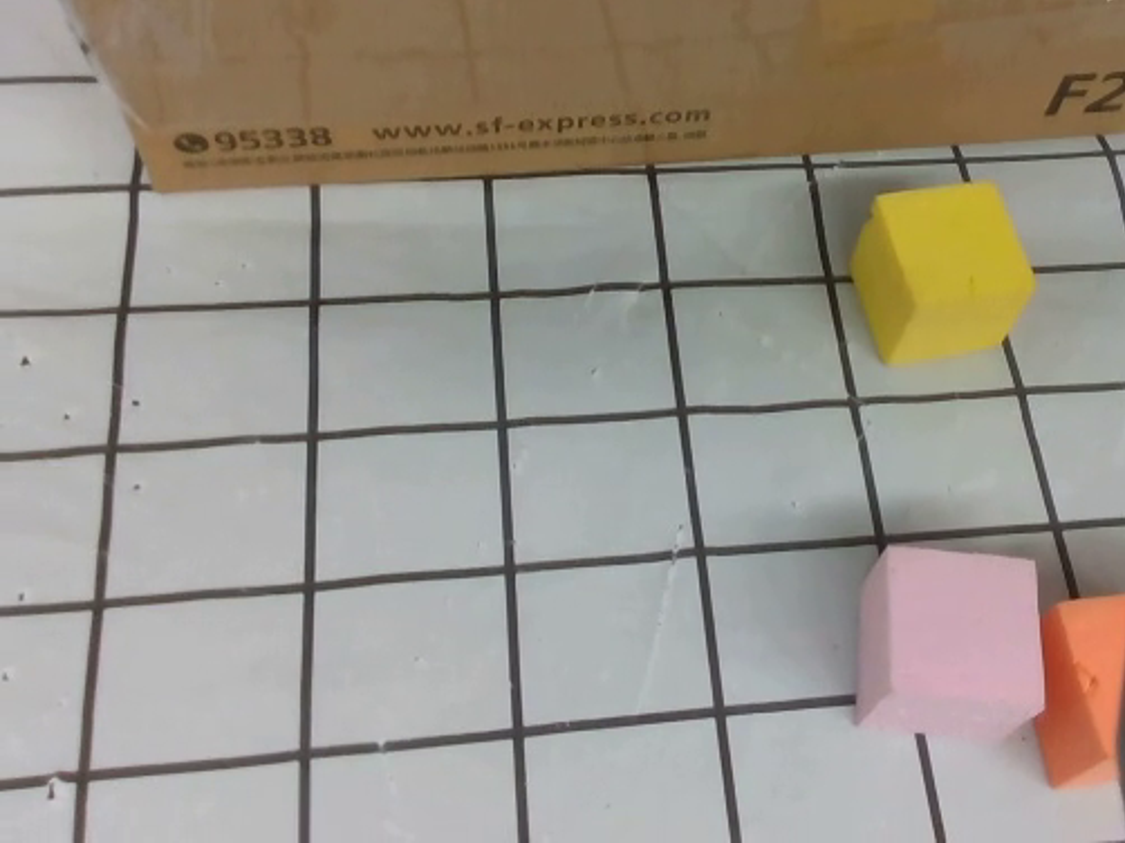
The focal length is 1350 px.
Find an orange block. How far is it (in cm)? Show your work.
Position in the image: (1083, 631)
Opposite edges: (1077, 785), (1089, 599)
Size in pixels = √((1089 − 1077)² + (785 − 599)²) = 186 px
True size ≈ 4.4 cm
Depth = focal length × true size / size in pixels = 1350 × 4.4 / 186 = 31.9 cm
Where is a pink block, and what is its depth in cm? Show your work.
Position in the image: (949, 664)
Opposite edges: (948, 734), (957, 553)
Size in pixels = √((957 − 948)² + (734 − 553)²) = 181 px
True size ≈ 4.5 cm
Depth = focal length × true size / size in pixels = 1350 × 4.5 / 181 = 33.6 cm
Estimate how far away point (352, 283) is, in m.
0.389
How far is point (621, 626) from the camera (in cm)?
34.8
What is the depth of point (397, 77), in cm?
35.9
